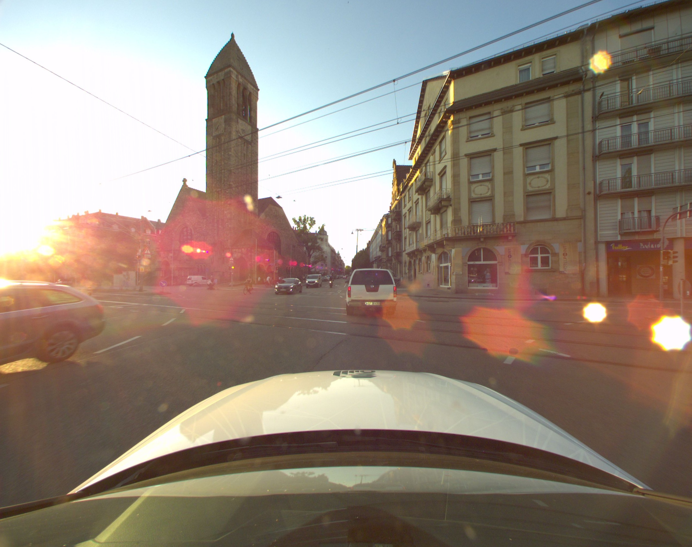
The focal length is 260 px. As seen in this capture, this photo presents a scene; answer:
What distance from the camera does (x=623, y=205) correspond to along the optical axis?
17.7 m

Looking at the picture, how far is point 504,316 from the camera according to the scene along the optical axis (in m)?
9.62

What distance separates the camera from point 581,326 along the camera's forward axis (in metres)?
7.62

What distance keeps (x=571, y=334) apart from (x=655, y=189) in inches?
728

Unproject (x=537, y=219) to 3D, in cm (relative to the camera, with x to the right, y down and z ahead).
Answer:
(1414, -393, 1961)

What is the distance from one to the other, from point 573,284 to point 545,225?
15.1ft

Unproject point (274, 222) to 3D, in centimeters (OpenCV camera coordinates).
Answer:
(-1827, -1178, 6189)

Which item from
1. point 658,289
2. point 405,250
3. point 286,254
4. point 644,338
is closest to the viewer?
point 644,338

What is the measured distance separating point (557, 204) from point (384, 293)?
18.3 metres

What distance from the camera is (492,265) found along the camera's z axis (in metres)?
21.0

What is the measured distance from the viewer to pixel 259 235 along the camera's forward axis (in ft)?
168

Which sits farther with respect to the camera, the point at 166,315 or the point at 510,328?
the point at 166,315

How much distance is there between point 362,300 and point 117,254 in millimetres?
65278

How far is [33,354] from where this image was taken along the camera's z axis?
14.4 ft

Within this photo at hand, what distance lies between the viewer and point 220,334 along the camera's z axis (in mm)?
6932

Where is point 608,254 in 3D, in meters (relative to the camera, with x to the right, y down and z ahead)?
(20.84, -1.40, 20.93)

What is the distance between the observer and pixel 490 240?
820 inches

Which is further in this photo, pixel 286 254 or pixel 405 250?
pixel 286 254

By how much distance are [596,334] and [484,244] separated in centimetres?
1556

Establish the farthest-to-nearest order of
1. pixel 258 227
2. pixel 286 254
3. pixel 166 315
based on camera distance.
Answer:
1. pixel 286 254
2. pixel 258 227
3. pixel 166 315

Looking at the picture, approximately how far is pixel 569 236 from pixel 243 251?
45.2m

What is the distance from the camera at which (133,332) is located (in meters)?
7.40

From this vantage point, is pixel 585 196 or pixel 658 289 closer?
pixel 585 196
